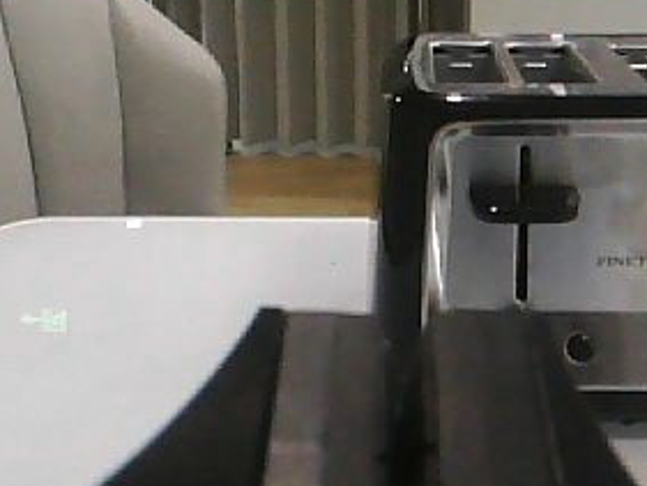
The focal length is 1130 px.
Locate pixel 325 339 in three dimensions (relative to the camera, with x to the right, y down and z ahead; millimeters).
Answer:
(0, 9, 112)

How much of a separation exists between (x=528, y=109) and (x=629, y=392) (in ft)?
0.50

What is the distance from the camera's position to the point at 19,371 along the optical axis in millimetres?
681

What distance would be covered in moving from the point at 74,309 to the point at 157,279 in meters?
0.07

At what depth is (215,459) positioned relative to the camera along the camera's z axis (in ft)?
0.30

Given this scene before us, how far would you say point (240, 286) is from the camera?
0.80 m

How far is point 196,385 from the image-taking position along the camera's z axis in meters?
0.66

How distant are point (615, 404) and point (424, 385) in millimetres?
495

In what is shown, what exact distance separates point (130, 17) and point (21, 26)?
0.15 metres

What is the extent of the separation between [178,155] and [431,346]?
1.57 metres

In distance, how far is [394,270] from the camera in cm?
57.4

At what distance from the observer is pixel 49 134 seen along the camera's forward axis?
5.272ft

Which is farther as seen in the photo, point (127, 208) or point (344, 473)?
point (127, 208)

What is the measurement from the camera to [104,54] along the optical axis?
5.316ft

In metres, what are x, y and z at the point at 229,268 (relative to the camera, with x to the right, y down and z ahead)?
(-0.069, 0.018, 0.842)

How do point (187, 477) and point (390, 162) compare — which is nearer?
point (187, 477)

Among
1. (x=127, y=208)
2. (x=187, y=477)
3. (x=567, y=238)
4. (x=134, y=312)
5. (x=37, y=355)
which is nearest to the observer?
(x=187, y=477)

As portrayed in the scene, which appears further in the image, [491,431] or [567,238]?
[567,238]

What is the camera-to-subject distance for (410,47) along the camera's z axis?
0.72 m

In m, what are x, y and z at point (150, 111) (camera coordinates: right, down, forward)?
(-0.249, -0.190, 1.644)

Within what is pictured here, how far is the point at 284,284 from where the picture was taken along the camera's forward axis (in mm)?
807

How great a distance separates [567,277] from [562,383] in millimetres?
471

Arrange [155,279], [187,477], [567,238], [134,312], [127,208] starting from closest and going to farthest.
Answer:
[187,477] < [567,238] < [134,312] < [155,279] < [127,208]
